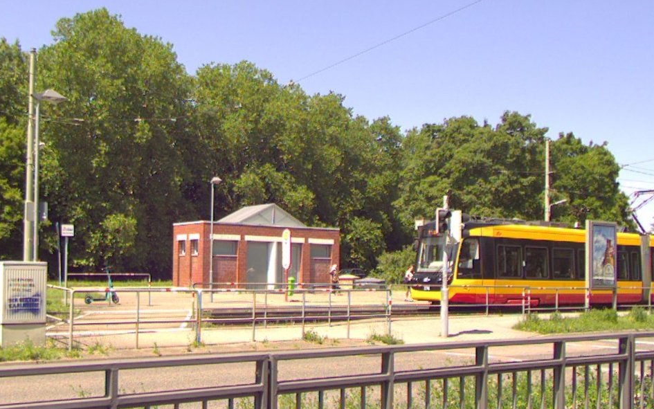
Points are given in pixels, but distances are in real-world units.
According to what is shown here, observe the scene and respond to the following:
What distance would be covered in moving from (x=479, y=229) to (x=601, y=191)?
50.4m

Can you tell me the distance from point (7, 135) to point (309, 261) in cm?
2777

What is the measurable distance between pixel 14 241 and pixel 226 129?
25.3 meters

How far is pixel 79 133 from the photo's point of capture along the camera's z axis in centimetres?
5262

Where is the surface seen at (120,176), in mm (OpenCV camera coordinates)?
(-18769, -2559, 60371)

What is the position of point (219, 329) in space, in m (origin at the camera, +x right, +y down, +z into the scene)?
(-2.29, 2.54, 14.22)

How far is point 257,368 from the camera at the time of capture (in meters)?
10.1

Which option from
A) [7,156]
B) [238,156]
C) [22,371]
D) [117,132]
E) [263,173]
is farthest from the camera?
[238,156]

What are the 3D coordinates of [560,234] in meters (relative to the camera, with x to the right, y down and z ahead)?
(9.55, 1.27, 30.90)

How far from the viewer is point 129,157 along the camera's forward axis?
5475cm

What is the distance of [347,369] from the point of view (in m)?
10.2

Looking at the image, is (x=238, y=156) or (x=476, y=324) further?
(x=238, y=156)

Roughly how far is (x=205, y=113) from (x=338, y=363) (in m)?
57.8

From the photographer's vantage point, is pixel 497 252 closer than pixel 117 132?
Yes

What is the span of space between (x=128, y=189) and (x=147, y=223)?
149 inches

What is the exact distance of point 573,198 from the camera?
7128cm

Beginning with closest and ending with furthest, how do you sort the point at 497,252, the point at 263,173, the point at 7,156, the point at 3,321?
1. the point at 3,321
2. the point at 497,252
3. the point at 7,156
4. the point at 263,173

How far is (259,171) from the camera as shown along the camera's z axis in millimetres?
69488

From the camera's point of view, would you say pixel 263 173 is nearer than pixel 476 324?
No

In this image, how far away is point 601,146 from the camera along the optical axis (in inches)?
3194

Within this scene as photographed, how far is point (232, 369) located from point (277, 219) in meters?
25.1

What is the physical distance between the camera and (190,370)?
9956 mm

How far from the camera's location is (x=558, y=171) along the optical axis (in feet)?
238
